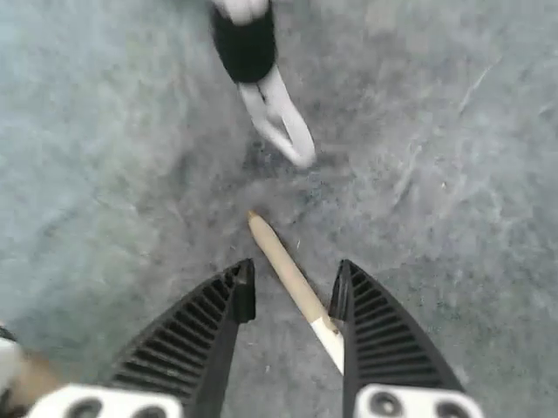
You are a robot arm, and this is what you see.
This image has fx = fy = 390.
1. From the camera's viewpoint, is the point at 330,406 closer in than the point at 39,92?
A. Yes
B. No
A
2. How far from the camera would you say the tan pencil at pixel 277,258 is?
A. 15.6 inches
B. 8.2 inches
B
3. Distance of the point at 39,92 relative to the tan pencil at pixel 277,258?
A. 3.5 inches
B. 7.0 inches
B
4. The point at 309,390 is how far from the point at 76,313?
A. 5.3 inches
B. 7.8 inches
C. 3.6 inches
A
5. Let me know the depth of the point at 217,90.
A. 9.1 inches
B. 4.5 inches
A
